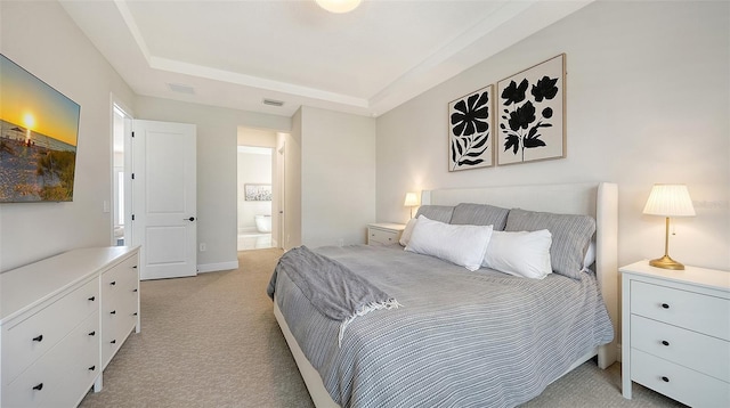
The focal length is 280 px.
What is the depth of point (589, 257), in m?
1.99
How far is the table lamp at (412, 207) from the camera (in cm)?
380.9
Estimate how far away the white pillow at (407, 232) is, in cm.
308.2
